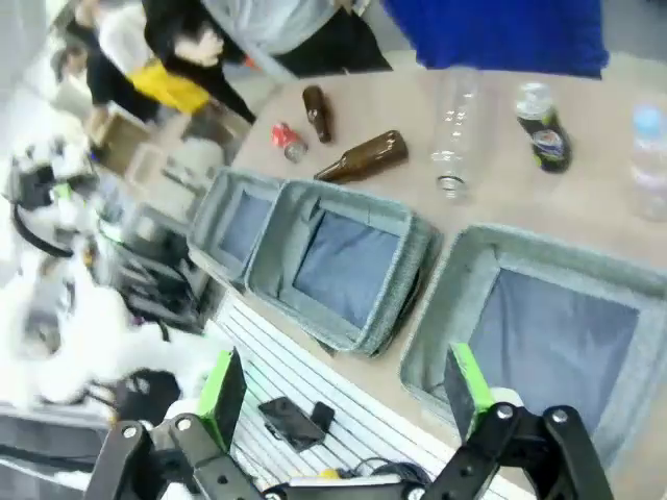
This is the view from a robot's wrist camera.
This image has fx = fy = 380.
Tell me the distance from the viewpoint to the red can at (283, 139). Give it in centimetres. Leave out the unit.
85.9
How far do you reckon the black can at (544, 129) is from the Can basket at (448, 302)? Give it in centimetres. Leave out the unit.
25.4
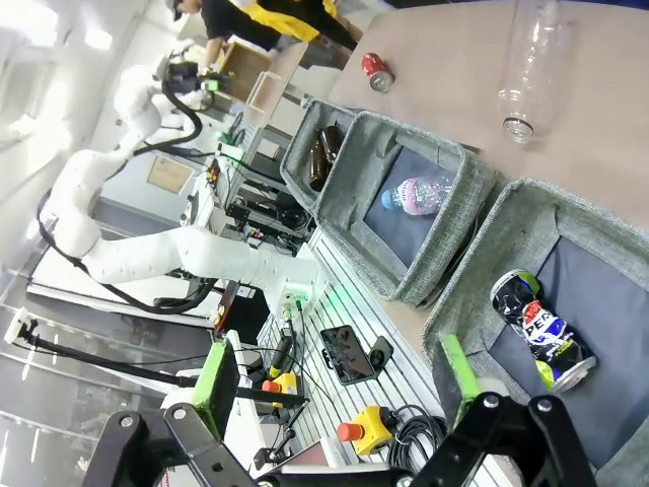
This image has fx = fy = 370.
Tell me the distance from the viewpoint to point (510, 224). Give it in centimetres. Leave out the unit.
36.5
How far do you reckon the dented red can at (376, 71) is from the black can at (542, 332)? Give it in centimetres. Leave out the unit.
64.8
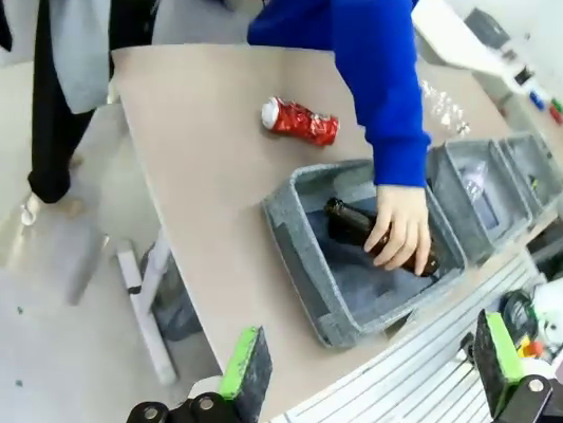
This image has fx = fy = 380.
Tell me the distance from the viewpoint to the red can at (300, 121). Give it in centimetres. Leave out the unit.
60.8
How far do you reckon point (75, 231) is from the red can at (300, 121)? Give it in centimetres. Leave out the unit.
102.8
